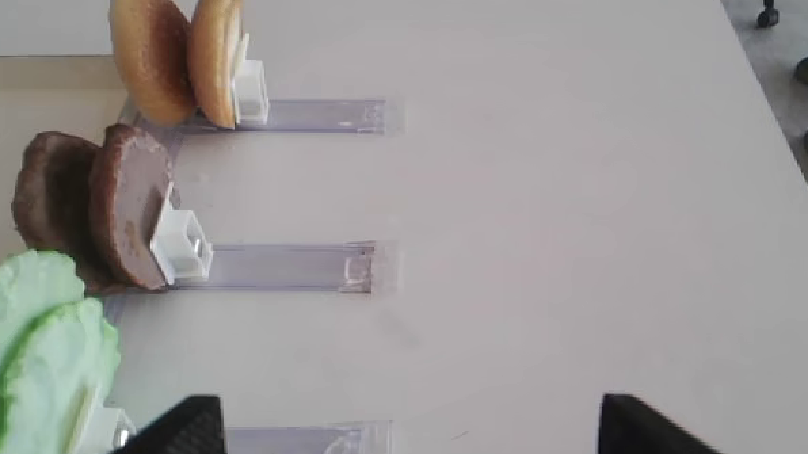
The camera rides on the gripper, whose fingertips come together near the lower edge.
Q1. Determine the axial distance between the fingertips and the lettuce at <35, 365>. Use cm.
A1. ~9.6 cm

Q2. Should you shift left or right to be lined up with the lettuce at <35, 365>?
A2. left

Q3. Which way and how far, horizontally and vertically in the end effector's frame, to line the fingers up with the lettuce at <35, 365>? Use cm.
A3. left 12.4 cm; down 3.3 cm

